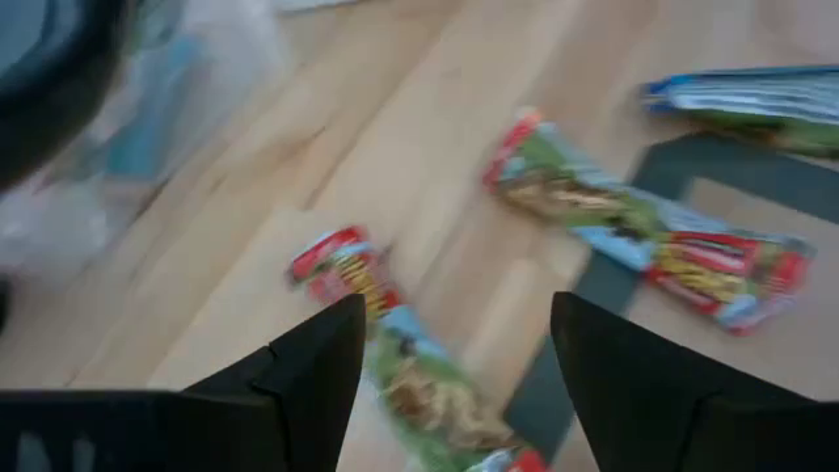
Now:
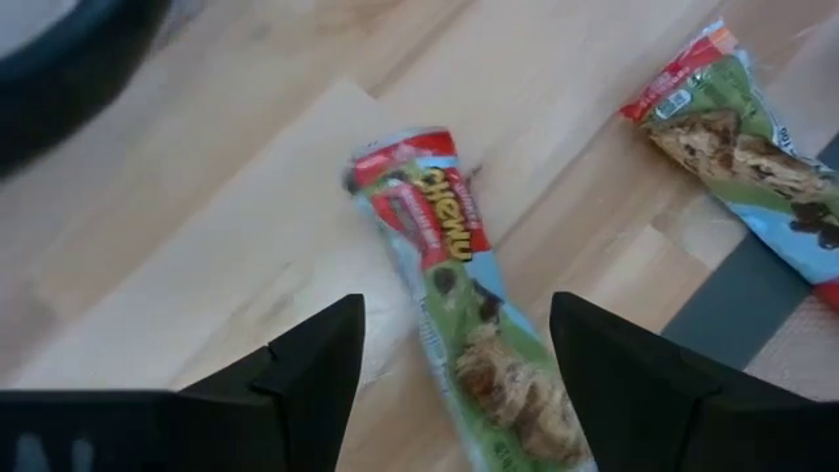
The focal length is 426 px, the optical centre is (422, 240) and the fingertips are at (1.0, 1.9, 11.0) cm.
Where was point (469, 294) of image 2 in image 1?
[388, 339]
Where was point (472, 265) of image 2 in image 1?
[388, 317]
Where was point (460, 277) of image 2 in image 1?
[379, 328]
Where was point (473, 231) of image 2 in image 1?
[386, 292]
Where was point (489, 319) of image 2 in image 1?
[408, 354]
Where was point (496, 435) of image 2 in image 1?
[426, 439]
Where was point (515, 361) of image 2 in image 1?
[431, 381]
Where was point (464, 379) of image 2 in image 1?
[395, 403]
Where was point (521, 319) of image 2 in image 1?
[436, 349]
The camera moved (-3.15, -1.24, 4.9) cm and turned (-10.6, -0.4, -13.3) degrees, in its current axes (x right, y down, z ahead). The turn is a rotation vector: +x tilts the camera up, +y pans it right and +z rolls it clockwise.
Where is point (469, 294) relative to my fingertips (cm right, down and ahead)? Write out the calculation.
In image 1: (388, 339)
Lens distortion: small
With the camera's turn undone = (388, 339) rotated by (10.6, 0.4, 13.3) degrees = (379, 249)
Shift in x = 379 − 469 = -90 px
Pixels from centre = 379 − 422 = -43 px
Depth = (focal length × move right − pixels from centre × move ahead) ÷ shift = (426 × (-3.15) − (-43) × 4.9) ÷ (-90) = (-1341.9 − (-210.7)) ÷ (-90) = -1131.2 ÷ (-90) = 12.6 cm
Right of the camera = (x − centre x) × depth ÷ focal length = (469 − 422) × 12.6 ÷ 426 = 1.4 cm
Down from the camera = (y − centre y) × depth ÷ focal length = (294 − 240) × 12.6 ÷ 426 = 1.6 cm
Offset = (right, down, depth) − fingertips = (1.4, 1.6, 12.6) − (1.0, 1.9, 11.0) = (0.4, -0.3, 1.6) cm
Is that point where the fingertips would close? no
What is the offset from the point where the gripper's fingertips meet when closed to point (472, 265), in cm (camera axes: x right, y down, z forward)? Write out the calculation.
In image 1: (388, 317)
Lens distortion: small
With the camera's turn undone = (388, 317) rotated by (10.6, 0.4, 13.3) degrees = (384, 229)
Shift in x = 384 − 472 = -88 px
Pixels from centre = 384 − 422 = -38 px
Depth = (focal length × move right − pixels from centre × move ahead) ÷ shift = (426 × (-3.15) − (-38) × 4.9) ÷ (-88) = (-1341.9 − (-186.2)) ÷ (-88) = -1155.7 ÷ (-88) = 13.1 cm
Right of the camera = (x − centre x) × depth ÷ focal length = (472 − 422) × 13.1 ÷ 426 = 1.5 cm
Down from the camera = (y − centre y) × depth ÷ focal length = (265 − 240) × 13.1 ÷ 426 = 0.8 cm
Offset = (right, down, depth) − fingertips = (1.5, 0.8, 13.1) − (1.0, 1.9, 11.0) = (0.5, -1.1, 2.1) cm
Is that point where the fingertips would close? no
